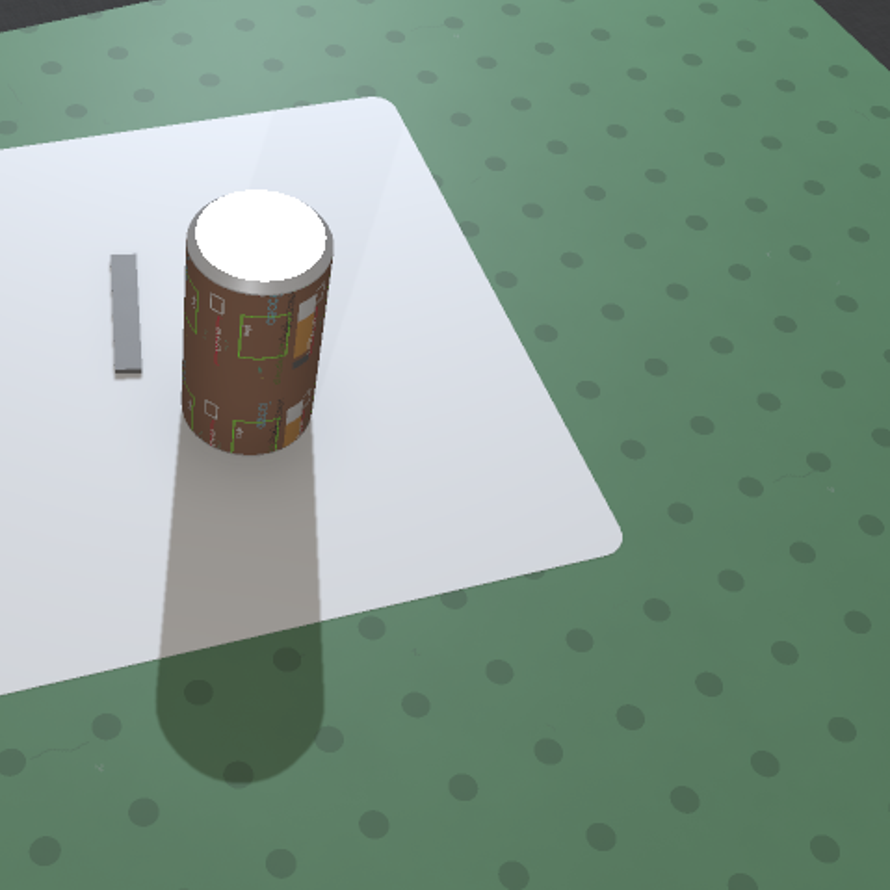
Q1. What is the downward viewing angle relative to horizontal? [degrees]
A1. around 50 degrees

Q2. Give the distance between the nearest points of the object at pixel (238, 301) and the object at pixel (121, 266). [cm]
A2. around 2.5 centimetres

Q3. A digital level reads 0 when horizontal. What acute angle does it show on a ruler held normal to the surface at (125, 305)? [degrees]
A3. around 90 degrees

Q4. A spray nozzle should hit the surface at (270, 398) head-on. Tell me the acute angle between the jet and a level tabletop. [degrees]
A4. around 0 degrees

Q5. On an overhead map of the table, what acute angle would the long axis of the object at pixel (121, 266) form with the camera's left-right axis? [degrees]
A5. around 81 degrees

